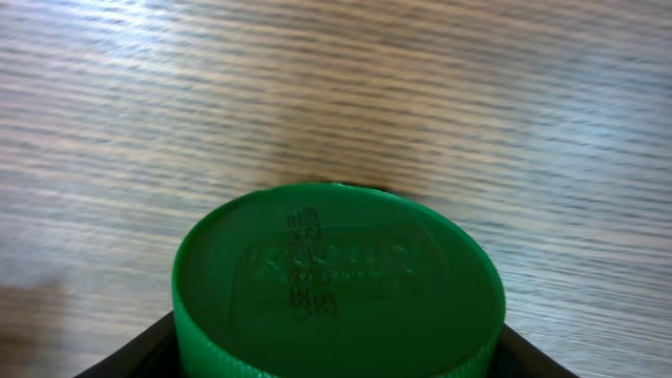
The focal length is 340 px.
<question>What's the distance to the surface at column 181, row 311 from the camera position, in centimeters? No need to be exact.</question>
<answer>~6 cm</answer>
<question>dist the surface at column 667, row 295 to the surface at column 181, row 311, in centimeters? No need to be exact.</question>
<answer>~15 cm</answer>
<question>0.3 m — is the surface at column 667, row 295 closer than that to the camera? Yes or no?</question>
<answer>Yes</answer>
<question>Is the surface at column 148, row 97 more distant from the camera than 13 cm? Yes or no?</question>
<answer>No</answer>
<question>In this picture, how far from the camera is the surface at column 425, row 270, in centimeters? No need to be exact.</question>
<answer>~7 cm</answer>
